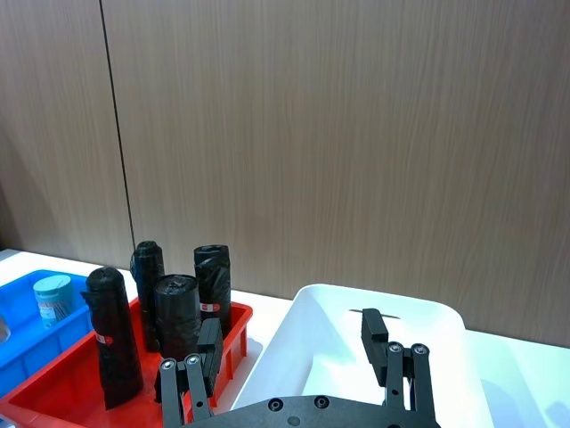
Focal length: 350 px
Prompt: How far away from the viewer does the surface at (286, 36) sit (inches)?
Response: About 20.4 inches

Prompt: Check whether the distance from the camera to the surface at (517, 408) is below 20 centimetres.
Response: Nope

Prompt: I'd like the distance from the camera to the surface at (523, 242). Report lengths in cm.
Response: About 49.7 centimetres

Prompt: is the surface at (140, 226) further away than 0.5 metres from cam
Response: Yep

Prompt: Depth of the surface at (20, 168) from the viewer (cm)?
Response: About 75.6 centimetres

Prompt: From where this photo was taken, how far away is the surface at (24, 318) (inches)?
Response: About 22.2 inches

